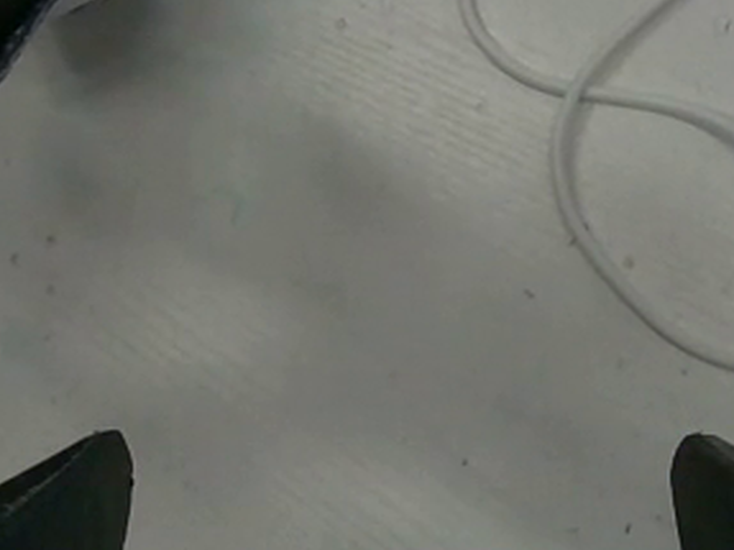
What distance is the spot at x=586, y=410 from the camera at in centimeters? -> 25.8 cm
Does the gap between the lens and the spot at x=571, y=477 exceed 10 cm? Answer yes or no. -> yes
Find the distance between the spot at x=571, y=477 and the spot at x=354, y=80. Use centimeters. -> 12.9 cm
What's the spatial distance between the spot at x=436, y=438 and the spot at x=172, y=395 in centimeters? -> 8.4 cm
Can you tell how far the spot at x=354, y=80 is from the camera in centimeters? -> 29.7 cm
